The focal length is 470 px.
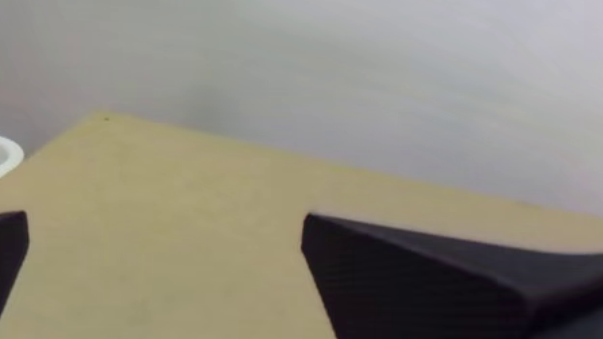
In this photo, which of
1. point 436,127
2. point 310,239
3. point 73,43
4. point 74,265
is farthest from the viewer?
point 436,127

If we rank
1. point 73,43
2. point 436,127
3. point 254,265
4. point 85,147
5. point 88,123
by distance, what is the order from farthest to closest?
point 436,127, point 73,43, point 88,123, point 85,147, point 254,265

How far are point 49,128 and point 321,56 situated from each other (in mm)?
422

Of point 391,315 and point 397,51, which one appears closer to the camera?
point 391,315

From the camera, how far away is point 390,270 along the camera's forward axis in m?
0.080

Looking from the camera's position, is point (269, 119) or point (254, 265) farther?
point (269, 119)

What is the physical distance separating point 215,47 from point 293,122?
14.9 centimetres

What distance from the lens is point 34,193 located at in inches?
13.63

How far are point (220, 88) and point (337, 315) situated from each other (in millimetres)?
561

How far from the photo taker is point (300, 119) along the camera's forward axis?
2.131 ft

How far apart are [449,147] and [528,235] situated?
0.201m

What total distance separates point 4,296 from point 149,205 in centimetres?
31.0

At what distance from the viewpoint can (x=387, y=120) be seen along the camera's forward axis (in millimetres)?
655

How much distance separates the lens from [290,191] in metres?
0.484

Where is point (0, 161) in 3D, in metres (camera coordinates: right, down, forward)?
(-0.320, -0.002, 0.426)

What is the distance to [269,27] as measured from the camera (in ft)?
1.960

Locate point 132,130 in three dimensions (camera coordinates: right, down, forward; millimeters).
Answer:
(-200, -45, 526)

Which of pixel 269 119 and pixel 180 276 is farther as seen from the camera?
pixel 269 119

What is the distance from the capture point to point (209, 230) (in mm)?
379

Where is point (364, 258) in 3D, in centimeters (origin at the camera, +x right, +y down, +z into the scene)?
(1.3, 1.7, 8.8)

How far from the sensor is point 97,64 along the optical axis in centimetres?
59.8

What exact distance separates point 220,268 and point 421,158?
0.423 meters

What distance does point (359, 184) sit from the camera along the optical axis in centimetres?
54.2
